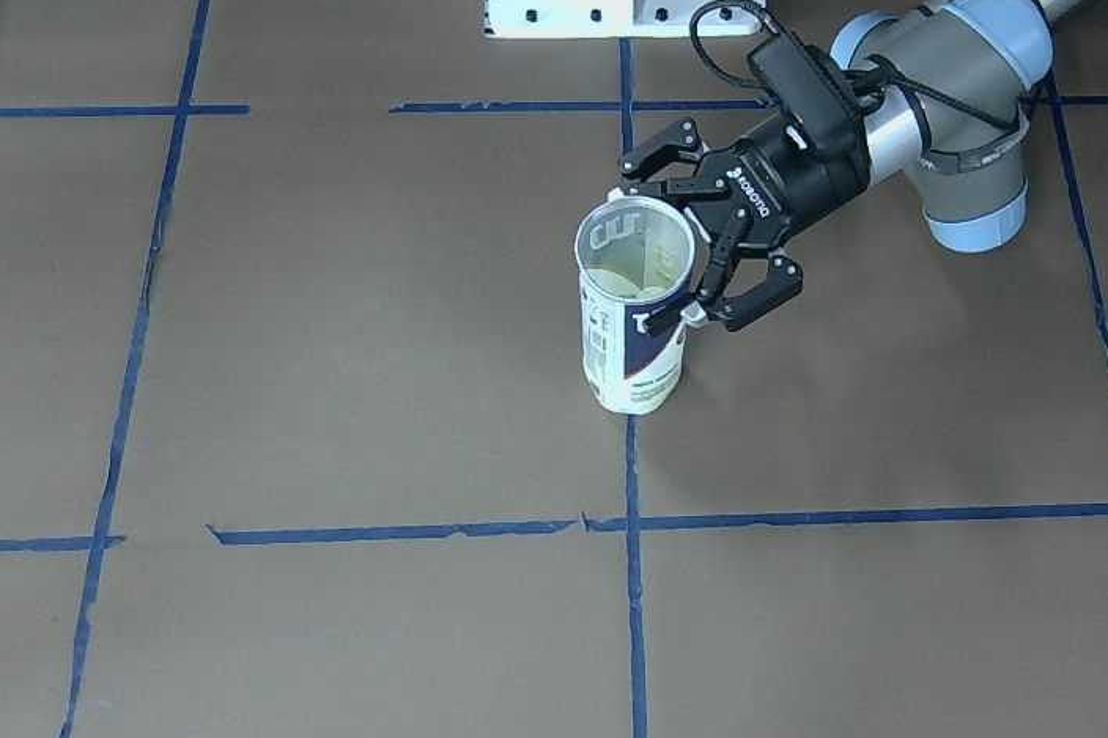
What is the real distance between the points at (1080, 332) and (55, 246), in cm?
86.4
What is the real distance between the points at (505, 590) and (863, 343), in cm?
35.2
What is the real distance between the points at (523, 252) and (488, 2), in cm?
26.9
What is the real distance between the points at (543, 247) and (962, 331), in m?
0.360
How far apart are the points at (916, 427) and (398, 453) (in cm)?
40.9
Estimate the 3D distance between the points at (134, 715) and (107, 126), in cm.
52.0
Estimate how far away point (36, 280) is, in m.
0.895
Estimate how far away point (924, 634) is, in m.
0.808
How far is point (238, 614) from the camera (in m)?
0.791
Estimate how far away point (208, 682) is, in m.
0.772
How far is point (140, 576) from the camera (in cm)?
80.2
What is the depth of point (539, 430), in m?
0.861
